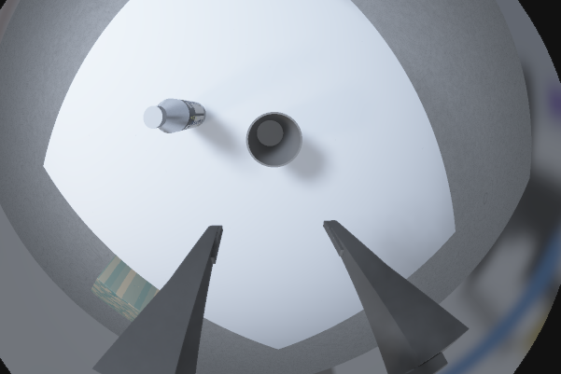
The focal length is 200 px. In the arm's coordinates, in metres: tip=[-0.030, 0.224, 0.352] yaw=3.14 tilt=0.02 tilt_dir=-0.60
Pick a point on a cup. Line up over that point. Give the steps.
Cup: pixel (273, 139)
Going straight down, the gripper lands at: (263, 150)
Gap right in the picture ~ 0.024 m
Gap up in the picture ~ 0.015 m
Picture right, in the arm's axes = (cos(yaw), sin(yaw)) = (cos(3.14), sin(3.14)) = (-1.000, 0.002)
Picture up, in the arm's axes = (-sin(yaw), cos(yaw)) = (-0.002, -1.000)
Move = gap right * picture right + gap up * picture up = 0.024 * (-1.000, 0.002) + 0.015 * (-0.002, -1.000) = (-0.024, -0.015) m
New position = tip + move = (-0.030, 0.224) + (-0.024, -0.015) = (-0.054, 0.209) m
Length of the move = sqrt((-0.024)**2 + (-0.015)**2) = 0.028 m
Already lined up (within 0.02 m)? 0.028 >= 0.02, so no
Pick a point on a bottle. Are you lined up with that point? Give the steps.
Bottle: pixel (175, 116)
Going straight down, the gripper lands at: (263, 150)
Gap right in the picture ~ -0.124 m
Gap up in the picture ~ 0.073 m
Picture right, in the arm's axes = (cos(yaw), sin(yaw)) = (cos(3.14), sin(3.14)) = (-1.000, 0.002)
Picture up, in the arm's axes = (-sin(yaw), cos(yaw)) = (-0.002, -1.000)
Move = gap right * picture right + gap up * picture up = -0.124 * (-1.000, 0.002) + 0.073 * (-0.002, -1.000) = (0.124, -0.073) m
New position = tip + move = (-0.030, 0.224) + (0.124, -0.073) = (0.094, 0.151) m
Length of the move = sqrt(0.124**2 + (-0.073)**2) = 0.144 m
Lined up (within 0.02 m)? 0.144 >= 0.02, so no
